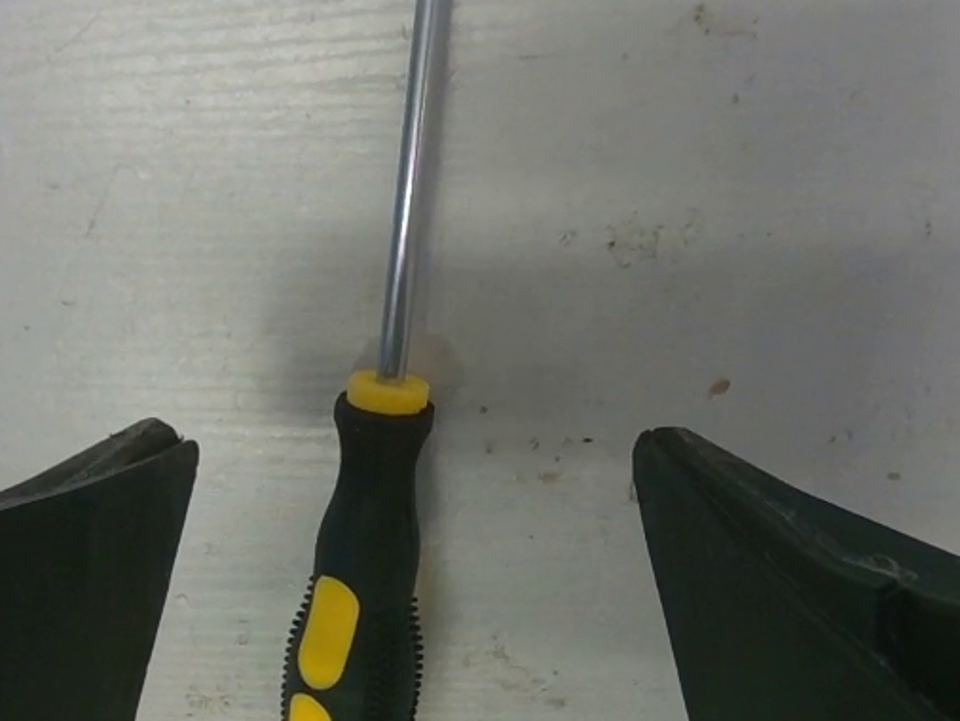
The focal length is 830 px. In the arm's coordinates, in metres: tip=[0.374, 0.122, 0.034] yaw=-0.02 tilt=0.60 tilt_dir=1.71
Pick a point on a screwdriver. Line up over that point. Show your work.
Screwdriver: at (351, 684)
Where the gripper would land: (420, 402)
Gap right in the image ≈ -0.013 m
Gap up in the image ≈ -0.057 m
Image right, in the arm's axes = (cos(yaw), sin(yaw)) = (cos(-0.02), sin(-0.02)) = (1.000, -0.020)
Image up, in the arm's axes = (-sin(yaw), cos(yaw)) = (0.020, 1.000)
Move = gap right × image right + gap up × image up = -0.013 × (1.000, -0.020) + (-0.057) × (0.020, 1.000) = (-0.014, -0.057) m
New position = tip + move = (0.374, 0.122) + (-0.014, -0.057) = (0.360, 0.065) m
Length of the move = √((-0.014)² + (-0.057)²) = 0.059 m
Already lined up (within 0.02 m)? 0.059 ≥ 0.02, so no
